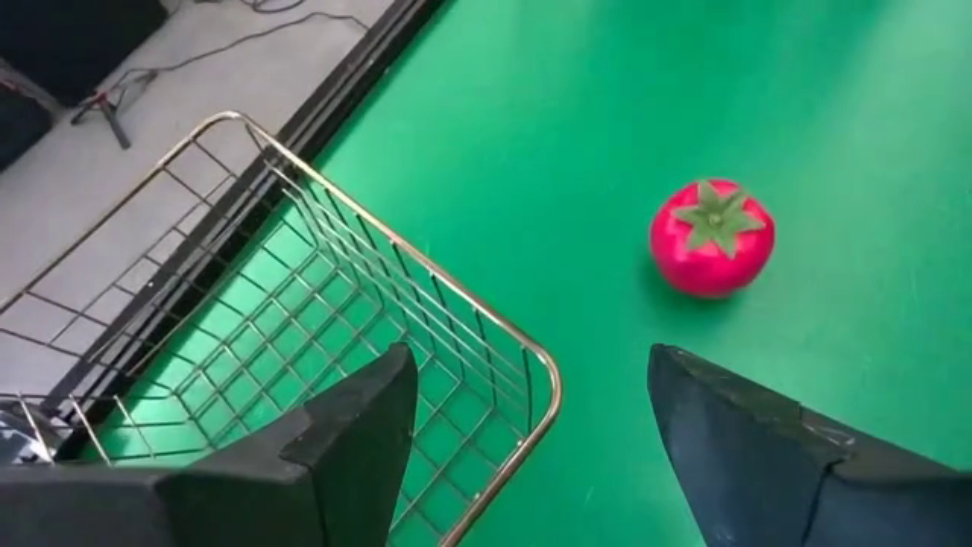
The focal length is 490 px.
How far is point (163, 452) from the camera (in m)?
0.37
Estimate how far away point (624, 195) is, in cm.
36.6
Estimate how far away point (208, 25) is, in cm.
231.0
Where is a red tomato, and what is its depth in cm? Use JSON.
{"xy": [714, 230], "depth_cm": 27.9}
